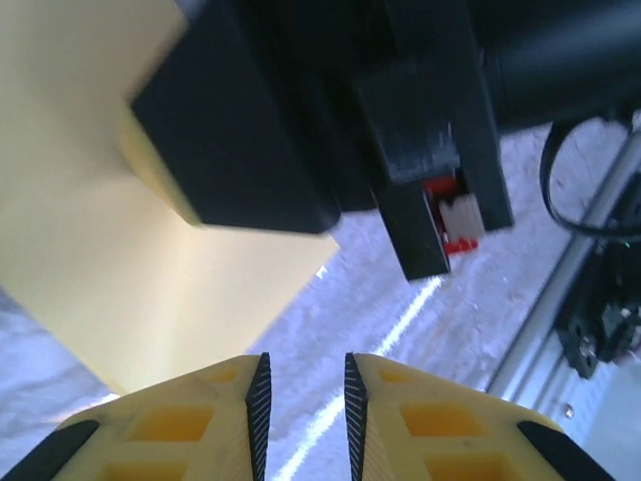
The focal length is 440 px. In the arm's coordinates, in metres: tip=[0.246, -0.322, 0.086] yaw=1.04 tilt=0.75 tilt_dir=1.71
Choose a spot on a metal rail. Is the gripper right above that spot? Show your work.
Metal rail: pixel (576, 268)
Spot straight below the gripper: (182, 313)
Offset right in the image ≈ 0.315 m
Offset up in the image ≈ -0.011 m (measured in the arm's xy plane; from this camera angle, the point appears above the landing spot)
Image right, in the arm's axes = (cos(yaw), sin(yaw)) = (cos(1.04), sin(1.04)) = (0.506, 0.862)
Image up, in the arm's axes = (-sin(yaw), cos(yaw)) = (-0.862, 0.506)
Move = offset right × image right + offset up × image up = 0.315 × (0.506, 0.862) + (-0.011) × (-0.862, 0.506) = (0.169, 0.266) m
Goal = tip + move = (0.246, -0.322) + (0.169, 0.266) = (0.415, -0.056) m
Distance to move = √(0.169² + 0.266²) = 0.315 m
Lined up (within 0.02 m)? 0.315 ≥ 0.02, so no
